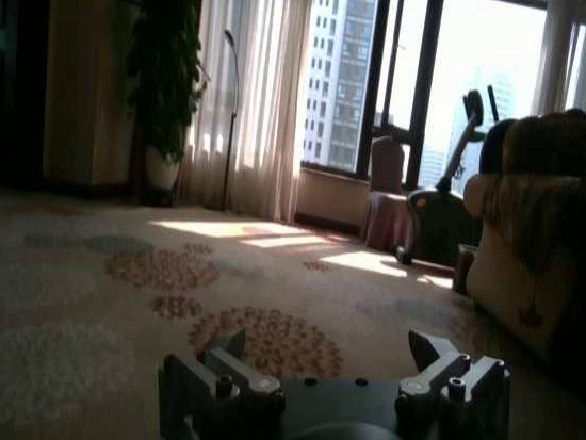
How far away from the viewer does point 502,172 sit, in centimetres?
196.1
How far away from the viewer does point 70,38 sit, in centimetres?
302.6
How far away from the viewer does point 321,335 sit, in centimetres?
146.5
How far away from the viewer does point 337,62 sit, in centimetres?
395.0
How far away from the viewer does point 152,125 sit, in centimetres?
313.3
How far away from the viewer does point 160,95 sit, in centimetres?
309.9
